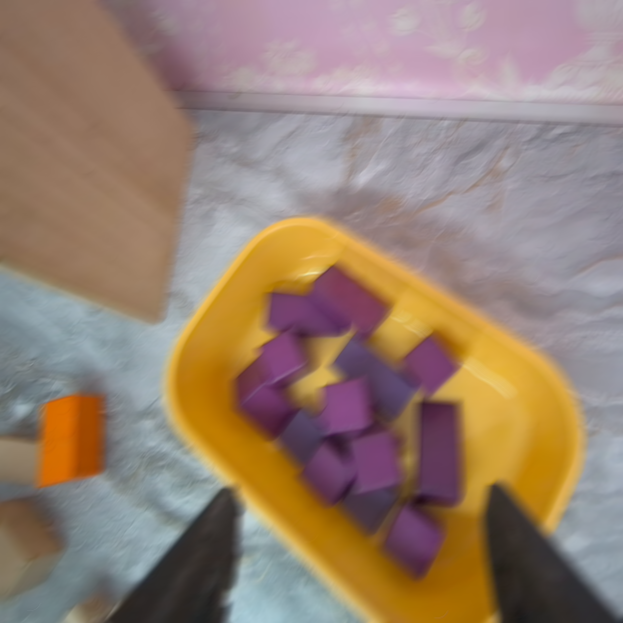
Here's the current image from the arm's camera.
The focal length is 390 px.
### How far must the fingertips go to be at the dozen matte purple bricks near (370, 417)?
Around 0.164 meters.

